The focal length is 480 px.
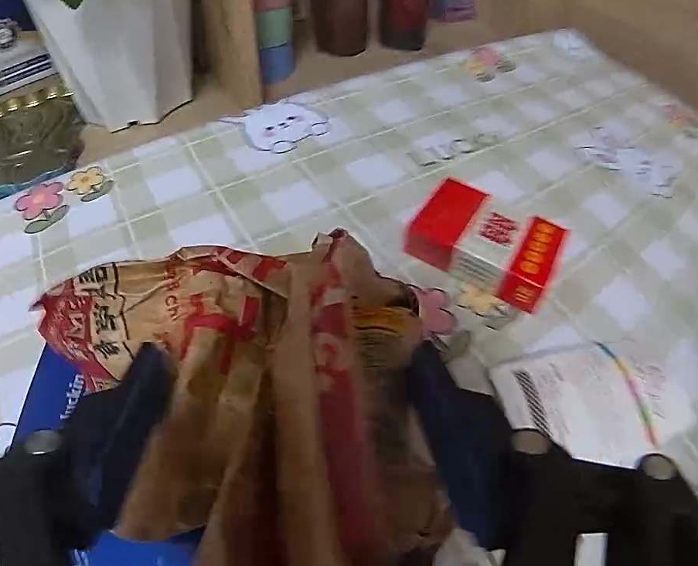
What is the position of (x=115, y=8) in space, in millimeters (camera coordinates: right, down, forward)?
(-186, -221, 304)

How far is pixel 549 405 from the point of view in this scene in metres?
0.208

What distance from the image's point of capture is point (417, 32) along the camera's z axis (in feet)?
1.731

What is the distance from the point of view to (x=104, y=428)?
0.249ft

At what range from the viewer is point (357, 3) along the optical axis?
491mm

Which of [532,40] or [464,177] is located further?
[532,40]

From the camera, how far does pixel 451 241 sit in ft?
0.857

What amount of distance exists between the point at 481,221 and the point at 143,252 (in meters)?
0.207

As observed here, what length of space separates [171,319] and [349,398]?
0.192 feet

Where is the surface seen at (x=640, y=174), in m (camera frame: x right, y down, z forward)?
(0.260, -0.085, 0.354)

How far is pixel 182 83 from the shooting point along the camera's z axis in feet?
1.374

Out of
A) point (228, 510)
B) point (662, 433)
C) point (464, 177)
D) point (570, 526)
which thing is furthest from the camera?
point (464, 177)

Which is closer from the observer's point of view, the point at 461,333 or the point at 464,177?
the point at 461,333

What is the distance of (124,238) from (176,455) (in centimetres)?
21.8

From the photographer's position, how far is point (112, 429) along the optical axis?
0.076m

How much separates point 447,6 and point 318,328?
0.649m

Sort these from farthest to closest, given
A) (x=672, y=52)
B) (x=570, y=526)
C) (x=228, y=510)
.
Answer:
(x=672, y=52)
(x=228, y=510)
(x=570, y=526)

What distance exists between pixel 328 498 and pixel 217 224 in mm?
238

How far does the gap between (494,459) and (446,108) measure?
14.91 inches

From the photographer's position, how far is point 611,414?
20.4 centimetres

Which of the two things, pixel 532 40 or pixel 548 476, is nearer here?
pixel 548 476

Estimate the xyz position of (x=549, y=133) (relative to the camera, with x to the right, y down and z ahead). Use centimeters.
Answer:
(18.3, -12.7, 38.5)

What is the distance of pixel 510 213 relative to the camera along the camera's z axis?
27.8 centimetres
